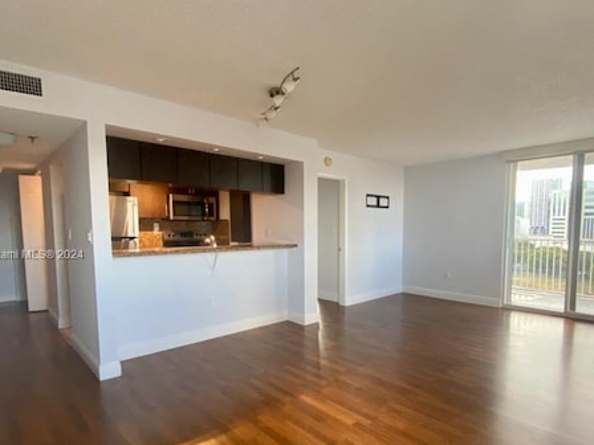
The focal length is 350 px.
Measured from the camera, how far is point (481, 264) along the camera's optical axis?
551 centimetres

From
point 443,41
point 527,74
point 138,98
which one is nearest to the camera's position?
point 443,41

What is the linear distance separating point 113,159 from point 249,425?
108 inches

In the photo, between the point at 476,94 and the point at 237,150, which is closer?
the point at 476,94

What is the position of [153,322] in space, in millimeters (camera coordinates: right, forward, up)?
(-1464, 3767, -1060)

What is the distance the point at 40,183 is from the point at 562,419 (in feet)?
23.0

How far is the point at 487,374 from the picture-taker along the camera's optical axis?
2852 mm

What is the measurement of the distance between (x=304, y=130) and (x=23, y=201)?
4415 mm

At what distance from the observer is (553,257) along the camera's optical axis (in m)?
4.81

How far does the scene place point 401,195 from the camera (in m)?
6.71

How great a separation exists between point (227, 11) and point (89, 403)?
9.27 feet

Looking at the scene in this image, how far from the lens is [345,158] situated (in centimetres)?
569

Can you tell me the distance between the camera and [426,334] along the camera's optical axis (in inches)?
159

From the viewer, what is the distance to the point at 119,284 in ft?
11.8

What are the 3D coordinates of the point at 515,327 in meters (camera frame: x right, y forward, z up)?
(2.84, 4.17, -1.37)

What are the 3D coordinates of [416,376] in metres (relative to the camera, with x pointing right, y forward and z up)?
(1.06, 2.87, -1.36)

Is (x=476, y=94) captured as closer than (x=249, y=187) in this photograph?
Yes

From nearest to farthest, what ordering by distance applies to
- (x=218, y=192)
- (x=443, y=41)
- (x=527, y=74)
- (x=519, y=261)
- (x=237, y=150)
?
(x=443, y=41)
(x=527, y=74)
(x=237, y=150)
(x=519, y=261)
(x=218, y=192)

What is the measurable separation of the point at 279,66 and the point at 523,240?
464cm

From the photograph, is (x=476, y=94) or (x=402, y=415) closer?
(x=402, y=415)

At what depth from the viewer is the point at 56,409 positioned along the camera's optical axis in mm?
2643

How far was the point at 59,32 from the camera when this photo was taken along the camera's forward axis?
7.77ft

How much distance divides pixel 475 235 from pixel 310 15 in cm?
483
